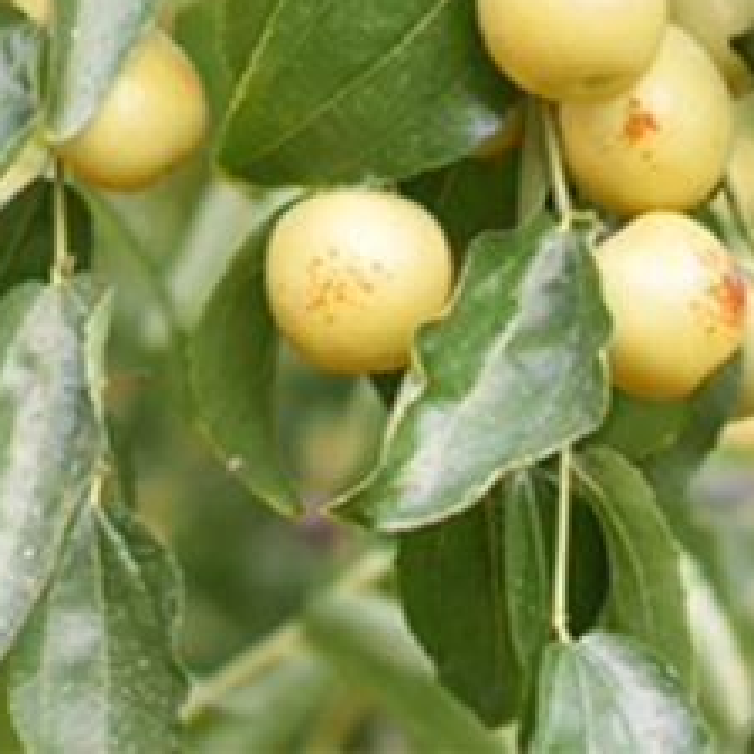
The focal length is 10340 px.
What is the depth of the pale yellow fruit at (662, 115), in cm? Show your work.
Opposite edges: (576, 190), (725, 79)
Actual span ≈ 2.4 cm
Span in the image = √((725 − 576)² + (190 − 79)²) = 186 px
Depth = focal length × actual span / span in the image = 10340 × 2.4 / 186 = 133.4 cm
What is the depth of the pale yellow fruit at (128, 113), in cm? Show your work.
Opposite edges: (180, 47), (80, 181)
Actual span ≈ 2.2 cm
Span in the image = √((180 − 80)² + (181 − 47)²) = 167 px
Depth = focal length × actual span / span in the image = 10340 × 2.2 / 167 = 136.2 cm
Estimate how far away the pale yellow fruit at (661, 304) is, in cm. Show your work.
Opposite edges: (669, 213), (669, 399)
Actual span ≈ 2.4 cm
Span in the image = 399 − 213 = 186 px
Depth = focal length × actual span / span in the image = 10340 × 2.4 / 186 = 133.4 cm
